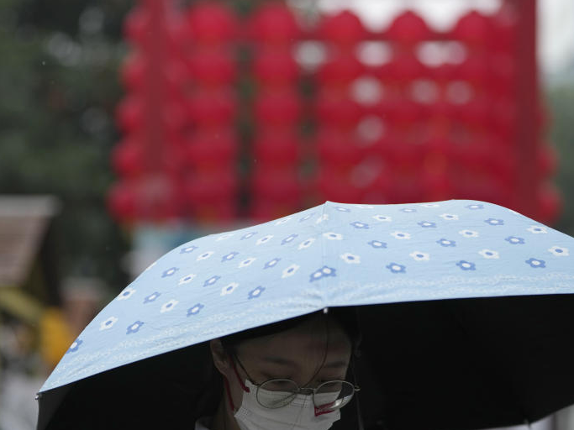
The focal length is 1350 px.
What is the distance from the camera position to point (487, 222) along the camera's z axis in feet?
9.03

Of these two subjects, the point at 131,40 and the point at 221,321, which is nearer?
the point at 221,321

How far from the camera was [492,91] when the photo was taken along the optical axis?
11065 mm

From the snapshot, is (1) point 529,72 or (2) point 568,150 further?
(2) point 568,150

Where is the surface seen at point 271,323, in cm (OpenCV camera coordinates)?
(-3, 20, 246)

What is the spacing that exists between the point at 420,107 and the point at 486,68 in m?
0.62

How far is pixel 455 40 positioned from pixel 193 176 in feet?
7.91

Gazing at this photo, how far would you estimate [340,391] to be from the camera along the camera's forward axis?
2.64 metres

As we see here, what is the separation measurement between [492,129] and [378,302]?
29.3ft

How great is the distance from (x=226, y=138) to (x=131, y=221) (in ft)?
3.39

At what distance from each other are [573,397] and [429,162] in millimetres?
7616

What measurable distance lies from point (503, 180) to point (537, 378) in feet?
25.1

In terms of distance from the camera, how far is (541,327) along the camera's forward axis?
128 inches

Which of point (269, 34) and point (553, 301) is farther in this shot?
point (269, 34)

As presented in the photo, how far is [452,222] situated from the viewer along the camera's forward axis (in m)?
2.74

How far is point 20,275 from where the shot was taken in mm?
8125

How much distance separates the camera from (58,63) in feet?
95.0

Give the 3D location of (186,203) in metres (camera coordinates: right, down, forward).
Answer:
(-0.80, -0.09, 10.81)

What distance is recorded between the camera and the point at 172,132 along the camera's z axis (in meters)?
10.8

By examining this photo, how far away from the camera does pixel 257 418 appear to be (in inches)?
103

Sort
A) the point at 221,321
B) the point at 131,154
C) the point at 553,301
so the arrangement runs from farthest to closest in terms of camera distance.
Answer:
the point at 131,154, the point at 553,301, the point at 221,321

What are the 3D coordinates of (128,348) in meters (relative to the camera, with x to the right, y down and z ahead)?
(-0.30, 0.25, 2.57)

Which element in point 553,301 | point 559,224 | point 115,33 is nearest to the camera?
point 553,301
